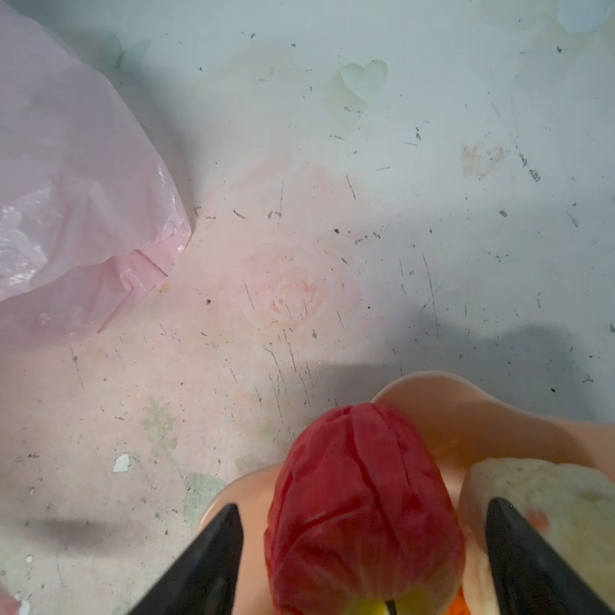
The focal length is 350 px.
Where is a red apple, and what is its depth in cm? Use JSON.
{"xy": [364, 541], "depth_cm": 9.7}
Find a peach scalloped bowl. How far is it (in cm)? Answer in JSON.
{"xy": [470, 428], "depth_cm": 15.1}
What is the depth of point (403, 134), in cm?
24.0
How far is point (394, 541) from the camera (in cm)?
9.7
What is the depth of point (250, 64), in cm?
26.3
